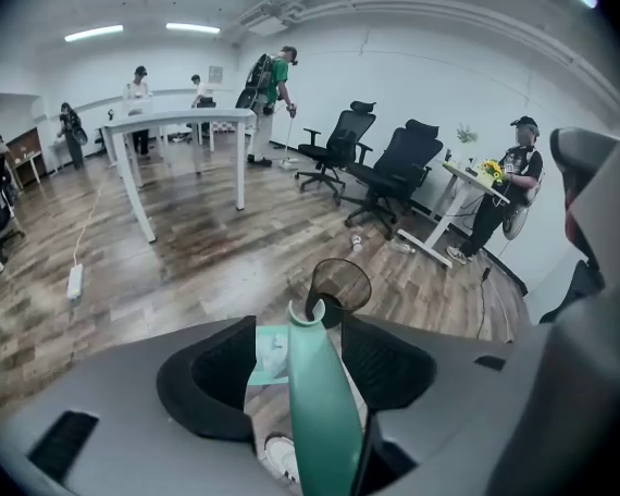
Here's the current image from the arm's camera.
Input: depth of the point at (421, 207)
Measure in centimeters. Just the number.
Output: 216.9
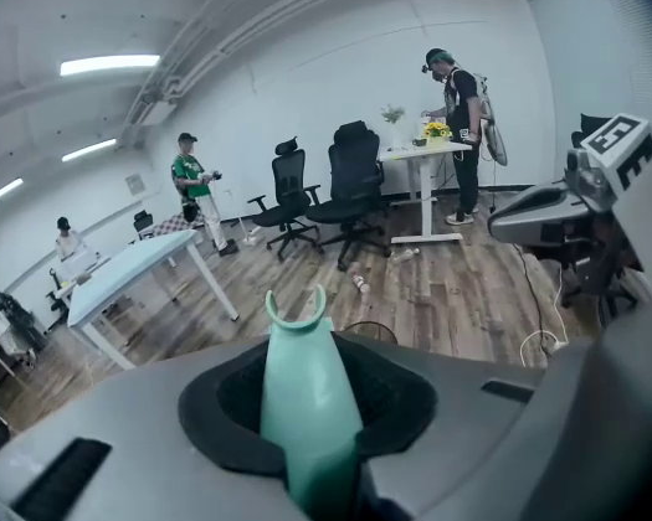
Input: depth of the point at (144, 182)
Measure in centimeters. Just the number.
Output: 348.7
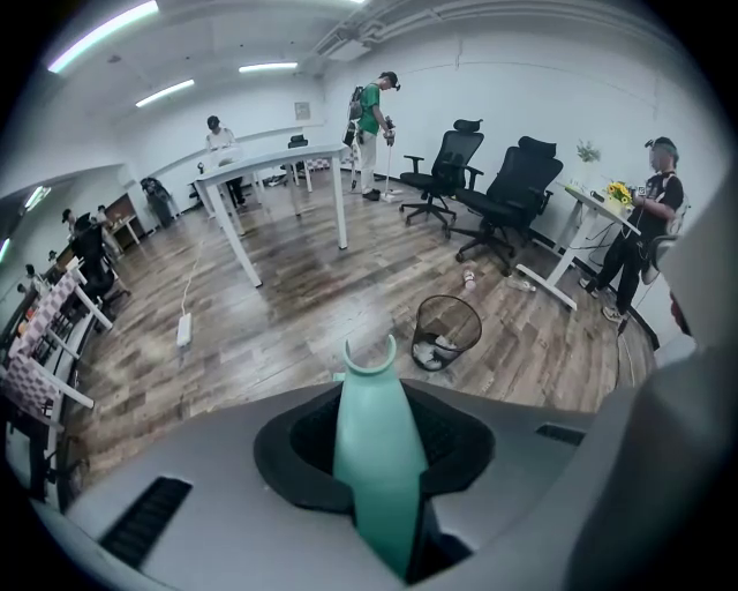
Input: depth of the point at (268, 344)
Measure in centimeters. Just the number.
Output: 77.9
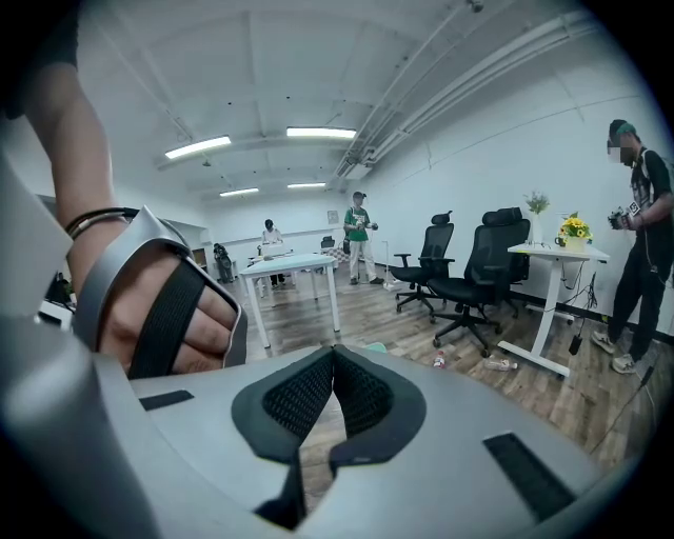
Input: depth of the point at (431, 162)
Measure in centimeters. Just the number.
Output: 232.9
